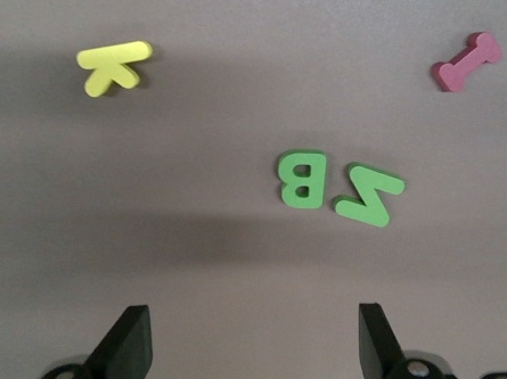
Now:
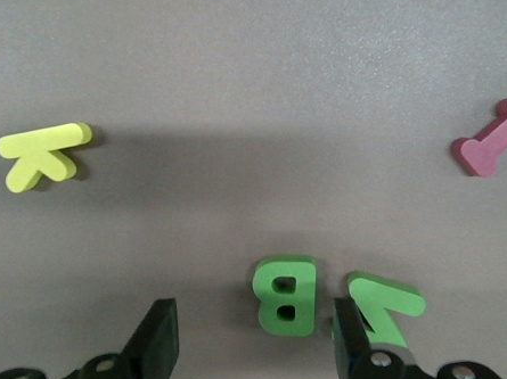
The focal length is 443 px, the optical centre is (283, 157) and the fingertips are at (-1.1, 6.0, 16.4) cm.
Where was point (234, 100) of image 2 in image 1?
[267, 26]
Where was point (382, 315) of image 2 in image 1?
[372, 193]
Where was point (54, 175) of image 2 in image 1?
[124, 84]
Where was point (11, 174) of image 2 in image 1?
[89, 82]
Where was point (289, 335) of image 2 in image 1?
[304, 207]
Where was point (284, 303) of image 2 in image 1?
[301, 184]
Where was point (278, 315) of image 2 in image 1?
[296, 193]
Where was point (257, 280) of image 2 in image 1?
[282, 167]
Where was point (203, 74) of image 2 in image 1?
[243, 4]
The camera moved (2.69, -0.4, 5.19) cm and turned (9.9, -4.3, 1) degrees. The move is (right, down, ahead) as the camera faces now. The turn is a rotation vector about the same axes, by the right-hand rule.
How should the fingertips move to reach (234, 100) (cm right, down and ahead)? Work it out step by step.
Match in image 1: (267, 26)
Lens distortion: small
Without the rotation = (267, 26) rotated by (-9.9, 4.3, -1) degrees = (299, 106)
Disparity in x = 299 - 234 = 65 px
Pixels from centre = 299 - 283 = 16 px
Depth = (focal length · move right - pixels from centre · move ahead) / disparity = (443 · 2.69 - 16 · 5.19) / 65 = (1191.67 - 83.04) / 65 = 1108.63 / 65 = 17.1 cm
Right of the camera = (x - centre x) · depth / focal length = (234 - 283) · 17.1 / 443 = -1.9 cm
Down from the camera = (y - centre y) · depth / focal length = (100 - 157) · 17.1 / 443 = -2.2 cm
From the fingertips = (right, down, depth) - fingertips = (-1.9, -2.2, 17.1) - (-1.1, 6.0, 16.4) = (-0.8, -8.2, 0.7) cm
Would the fingertips close on that exact spot? no
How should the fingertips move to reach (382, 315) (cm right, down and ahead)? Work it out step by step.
Match in image 1: (372, 193)
Lens distortion: small
Without the rotation = (372, 193) rotated by (-9.9, 4.3, -1) degrees = (412, 271)
Disparity in y = 271 - 315 = -44 px
Pixels from centre = 271 - 157 = 114 px
Depth = (focal length · move down - pixels from centre · move ahead) / disparity = (443 · (-0.4) - 114 · 5.19) / (-44) = (-177.2 - 591.66) / (-44) = -768.86 / (-44) = 17.5 cm
Right of the camera = (x - centre x) · depth / focal length = (382 - 283) · 17.5 / 443 = 3.9 cm
Down from the camera = (y - centre y) · depth / focal length = (315 - 157) · 17.5 / 443 = 6.2 cm
From the fingertips = (right, down, depth) - fingertips = (3.9, 6.2, 17.5) - (-1.1, 6.0, 16.4) = (5.0, 0.2, 1.1) cm
Would the fingertips close on that exact spot? no
